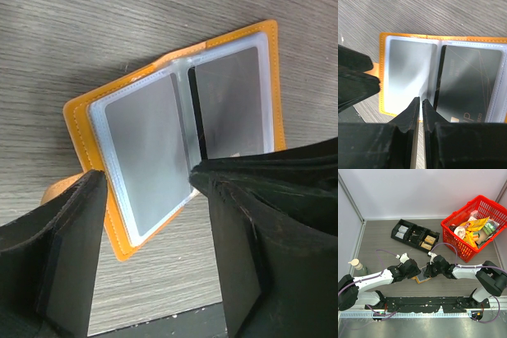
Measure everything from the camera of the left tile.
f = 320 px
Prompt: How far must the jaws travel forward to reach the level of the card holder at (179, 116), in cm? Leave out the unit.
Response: 5.3

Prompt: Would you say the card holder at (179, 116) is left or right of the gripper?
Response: right

